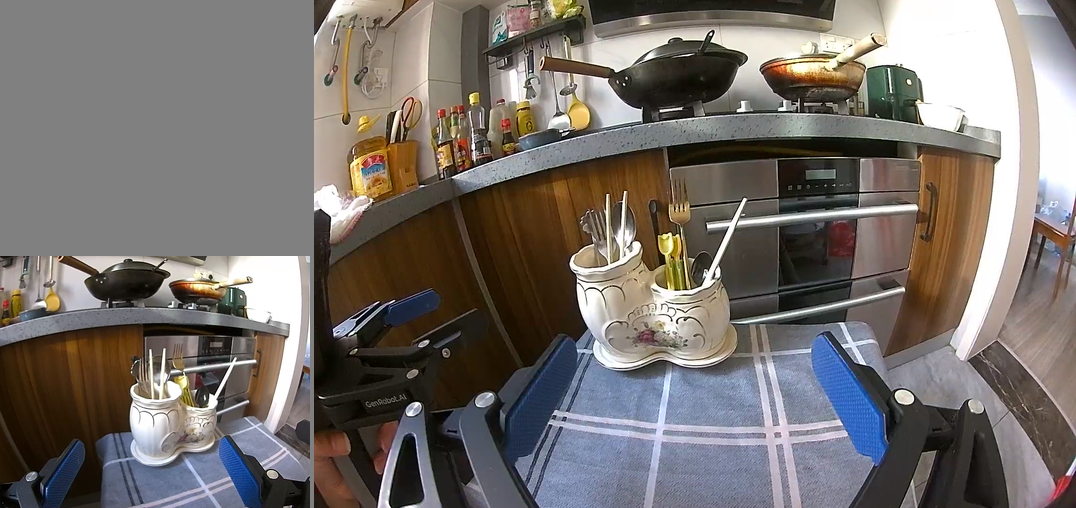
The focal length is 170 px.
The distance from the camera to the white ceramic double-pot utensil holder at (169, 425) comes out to 26.8 cm.
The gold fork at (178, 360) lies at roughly 37.6 cm from the camera.
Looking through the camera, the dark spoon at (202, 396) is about 34.8 cm away.
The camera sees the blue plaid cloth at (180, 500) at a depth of 23.8 cm.
